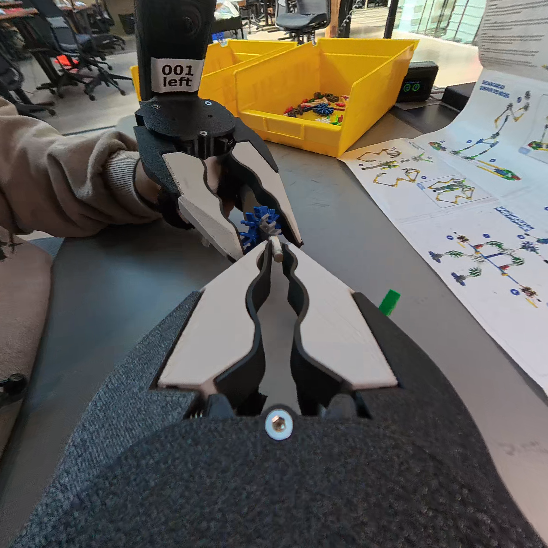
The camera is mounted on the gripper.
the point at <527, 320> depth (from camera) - 20 centimeters
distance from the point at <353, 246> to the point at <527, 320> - 16 centimeters
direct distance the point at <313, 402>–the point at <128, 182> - 26 centimeters
